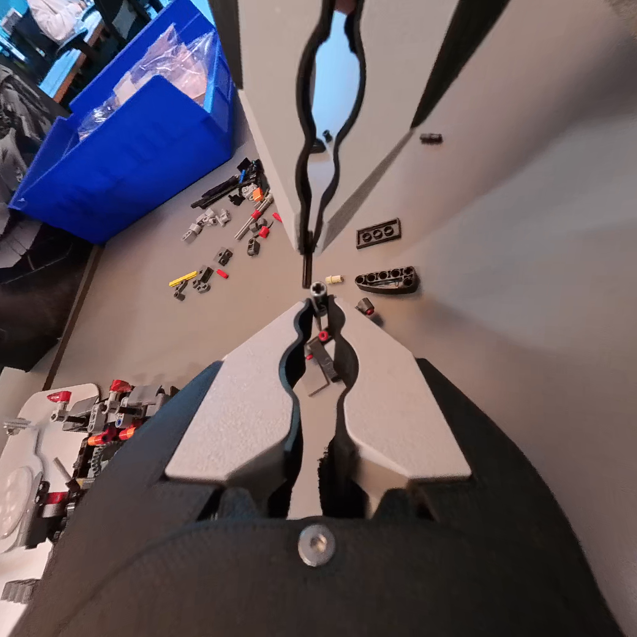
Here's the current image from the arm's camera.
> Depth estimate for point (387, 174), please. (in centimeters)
Approximately 24.6 centimeters.
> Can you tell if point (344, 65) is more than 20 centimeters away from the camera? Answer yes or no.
Yes.
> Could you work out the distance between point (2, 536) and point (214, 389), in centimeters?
Approximately 37.0 centimeters.
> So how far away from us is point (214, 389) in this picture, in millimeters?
Approximately 83 millimeters.
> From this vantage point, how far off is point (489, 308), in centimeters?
Approximately 16.7 centimeters.
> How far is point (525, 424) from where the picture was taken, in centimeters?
Approximately 13.7 centimeters.
